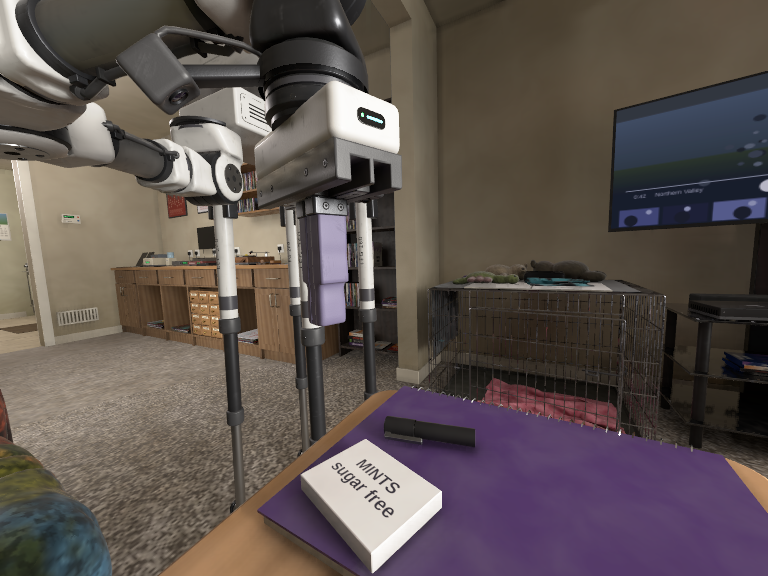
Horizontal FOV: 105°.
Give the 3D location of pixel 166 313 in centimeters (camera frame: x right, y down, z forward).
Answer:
(-234.5, 27.5, 320.7)

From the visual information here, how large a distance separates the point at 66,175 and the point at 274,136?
4.697 metres

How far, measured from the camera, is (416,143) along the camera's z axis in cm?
183.4

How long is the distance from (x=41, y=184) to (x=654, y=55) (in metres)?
5.224

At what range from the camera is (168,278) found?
9.957 ft

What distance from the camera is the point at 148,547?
0.881 meters

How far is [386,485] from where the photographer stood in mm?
199

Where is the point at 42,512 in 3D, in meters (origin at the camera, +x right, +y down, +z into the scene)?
(-0.462, 0.304, 0.403)

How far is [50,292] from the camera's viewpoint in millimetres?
3156

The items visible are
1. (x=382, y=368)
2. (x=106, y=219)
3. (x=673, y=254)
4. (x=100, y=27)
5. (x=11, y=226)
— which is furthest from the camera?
(x=11, y=226)

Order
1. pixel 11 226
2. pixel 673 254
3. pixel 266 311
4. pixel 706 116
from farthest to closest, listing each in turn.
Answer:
pixel 11 226, pixel 266 311, pixel 673 254, pixel 706 116

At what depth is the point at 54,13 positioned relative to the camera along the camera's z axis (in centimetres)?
20.4

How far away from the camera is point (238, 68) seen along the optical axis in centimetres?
16.8

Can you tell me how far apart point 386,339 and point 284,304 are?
888 millimetres

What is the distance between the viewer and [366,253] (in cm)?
92.5

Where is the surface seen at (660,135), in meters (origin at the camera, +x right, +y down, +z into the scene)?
(1.273, -0.702, 1.370)

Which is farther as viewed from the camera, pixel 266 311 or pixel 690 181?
pixel 266 311

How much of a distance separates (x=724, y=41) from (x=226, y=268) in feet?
8.280

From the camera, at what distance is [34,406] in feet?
5.888

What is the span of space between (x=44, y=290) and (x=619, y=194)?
5.013 m

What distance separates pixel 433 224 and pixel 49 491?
205.7 centimetres

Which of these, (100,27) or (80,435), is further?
(80,435)

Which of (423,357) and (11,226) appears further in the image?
(11,226)
